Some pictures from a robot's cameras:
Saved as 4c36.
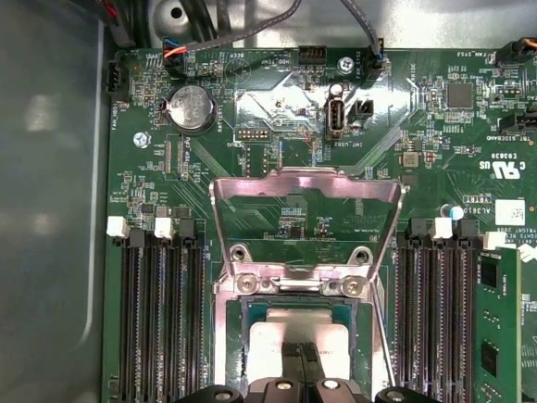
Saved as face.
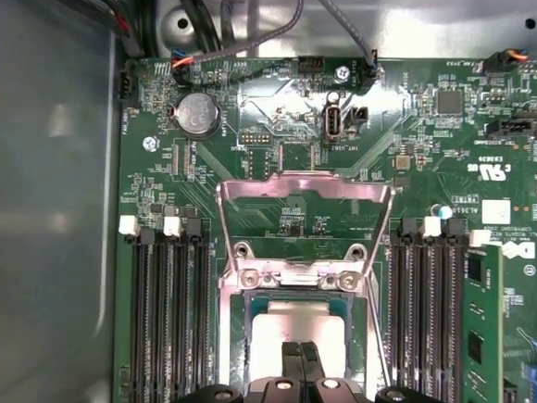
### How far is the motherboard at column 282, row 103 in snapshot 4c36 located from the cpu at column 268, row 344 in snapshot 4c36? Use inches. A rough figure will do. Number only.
4

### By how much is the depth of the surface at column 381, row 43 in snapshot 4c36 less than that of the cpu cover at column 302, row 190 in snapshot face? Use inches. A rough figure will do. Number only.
1

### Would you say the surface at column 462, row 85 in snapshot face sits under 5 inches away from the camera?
no

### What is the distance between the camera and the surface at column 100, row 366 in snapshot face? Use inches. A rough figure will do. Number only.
7

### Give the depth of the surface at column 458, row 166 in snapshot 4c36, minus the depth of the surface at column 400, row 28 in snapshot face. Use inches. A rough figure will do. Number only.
-1

